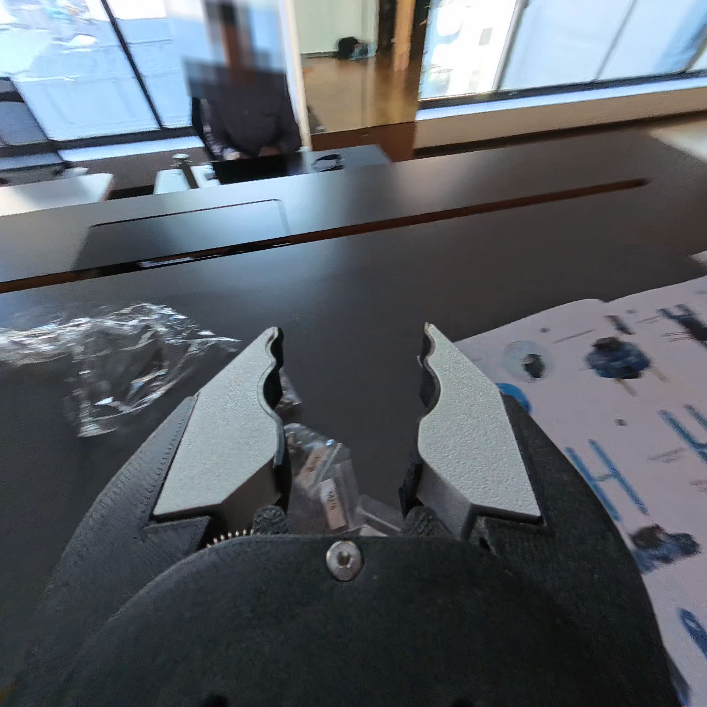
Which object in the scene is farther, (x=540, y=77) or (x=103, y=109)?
(x=540, y=77)

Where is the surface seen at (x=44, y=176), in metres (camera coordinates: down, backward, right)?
(-1.049, -1.758, -1.835)

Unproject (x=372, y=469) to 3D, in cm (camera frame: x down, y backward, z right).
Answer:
(8.4, -21.4, 1.3)

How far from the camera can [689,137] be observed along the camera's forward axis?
3.300m

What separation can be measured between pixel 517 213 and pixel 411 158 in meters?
2.888

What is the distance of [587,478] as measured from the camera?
204 millimetres

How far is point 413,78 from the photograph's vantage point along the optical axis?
2.299 metres

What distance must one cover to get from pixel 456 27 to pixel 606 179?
11.393 ft

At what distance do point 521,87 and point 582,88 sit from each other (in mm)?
769

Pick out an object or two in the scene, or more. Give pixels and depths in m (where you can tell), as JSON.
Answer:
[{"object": "crumpled clear plastic wrap", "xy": [115, 367]}, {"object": "dark table", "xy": [344, 291], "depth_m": 0.320}]

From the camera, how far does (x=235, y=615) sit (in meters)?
0.044

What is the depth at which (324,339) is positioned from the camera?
0.282 metres

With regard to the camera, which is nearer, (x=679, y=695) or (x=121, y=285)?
(x=679, y=695)

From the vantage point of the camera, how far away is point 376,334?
11.24 inches

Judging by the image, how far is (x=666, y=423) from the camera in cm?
21.5

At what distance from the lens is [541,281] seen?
0.322 metres

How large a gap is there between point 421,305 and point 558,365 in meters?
0.131

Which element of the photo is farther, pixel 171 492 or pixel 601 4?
pixel 601 4
